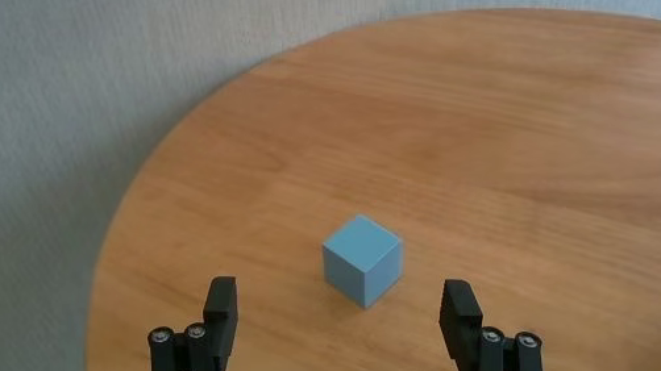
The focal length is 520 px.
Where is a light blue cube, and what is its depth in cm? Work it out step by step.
Pixel: (364, 262)
Edges: (336, 232), (390, 286)
Span in pixels = sqrt((390 - 336)^2 + (286 - 232)^2) = 76 px
Actual span: about 4.1 cm
Depth = focal length * actual span / span in pixels = 520 * 4.1 / 76 = 28.1 cm
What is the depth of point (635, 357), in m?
0.239
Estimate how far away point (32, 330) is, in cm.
50.2
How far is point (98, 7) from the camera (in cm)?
39.6
